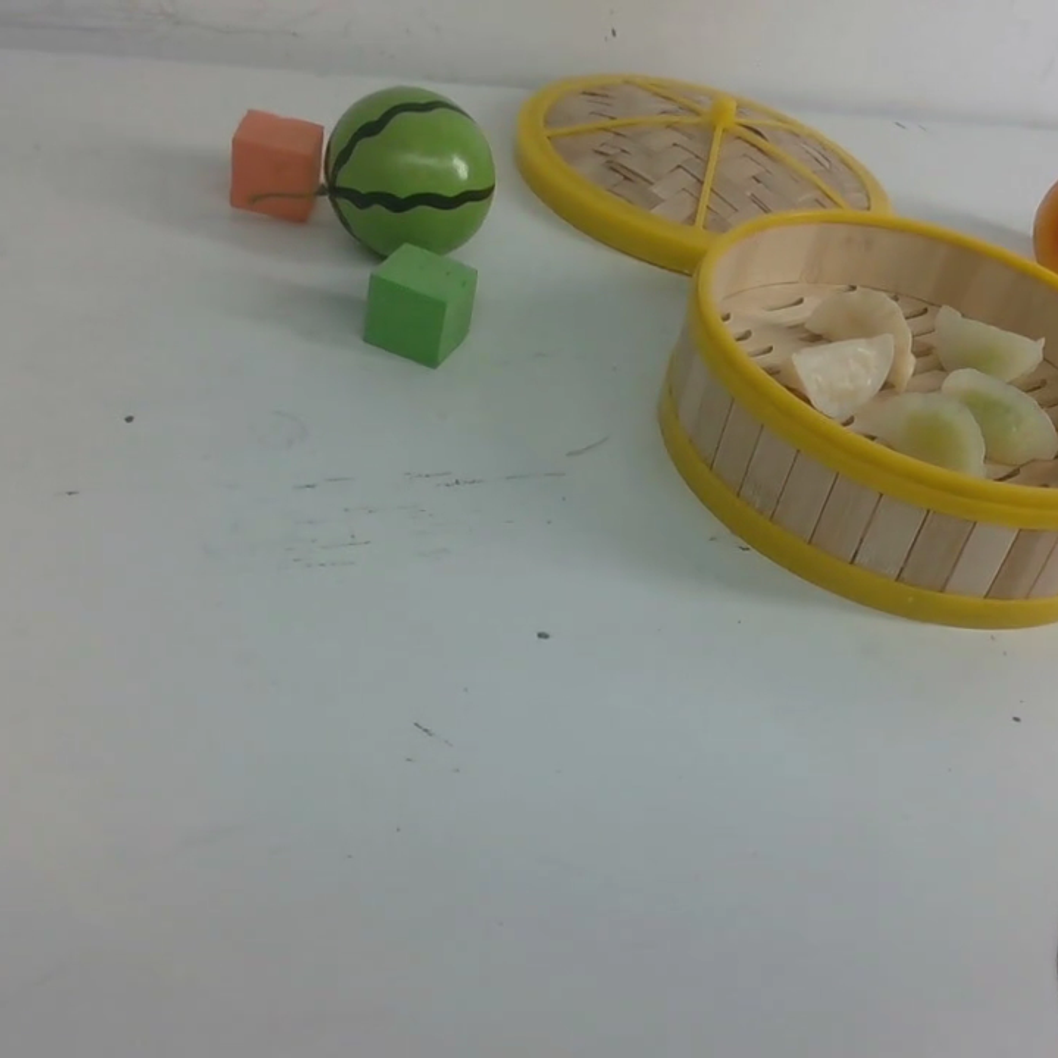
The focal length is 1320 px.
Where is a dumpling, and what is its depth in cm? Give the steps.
Location: (1019, 431)
Endpoints: (970, 369), (1034, 459)
Apparent span = √((1034 - 970)² + (459 - 369)²) = 110 px
Real span ≈ 4.9 cm
Distance = focal length · real span / apparent span = 1320 · 4.9 / 110 = 58.8 cm
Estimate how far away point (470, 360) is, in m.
0.581
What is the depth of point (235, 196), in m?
0.623
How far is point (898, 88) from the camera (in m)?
0.944
